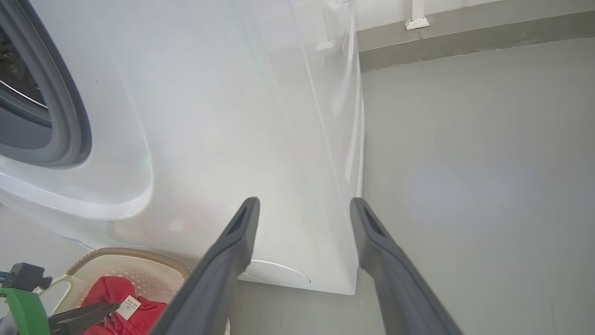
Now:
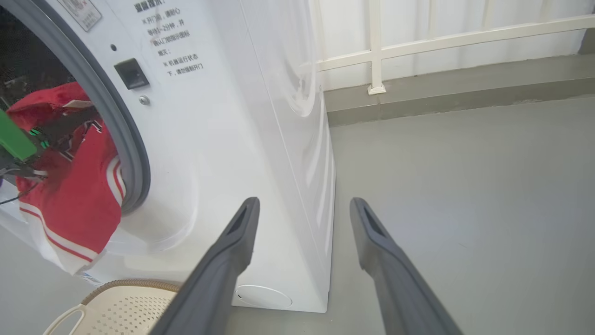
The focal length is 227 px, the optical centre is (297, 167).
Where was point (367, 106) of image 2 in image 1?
[405, 43]
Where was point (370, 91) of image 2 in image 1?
[408, 25]
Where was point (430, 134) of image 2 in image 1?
[488, 75]
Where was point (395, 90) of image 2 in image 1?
[441, 23]
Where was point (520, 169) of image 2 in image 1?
out of view
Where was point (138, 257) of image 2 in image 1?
[112, 222]
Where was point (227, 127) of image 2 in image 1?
out of view
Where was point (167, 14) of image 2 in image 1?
out of view
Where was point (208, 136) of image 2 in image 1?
out of view
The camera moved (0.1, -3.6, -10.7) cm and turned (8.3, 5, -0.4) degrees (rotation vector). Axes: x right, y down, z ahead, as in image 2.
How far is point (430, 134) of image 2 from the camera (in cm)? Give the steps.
Same point in image 1: (488, 75)
Lens distortion: too large to triangulate
Depth by eye ≈ 71.3 cm
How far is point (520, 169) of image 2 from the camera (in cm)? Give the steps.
Same point in image 1: out of view, so can't triangulate
Depth by eye ≈ 52.6 cm
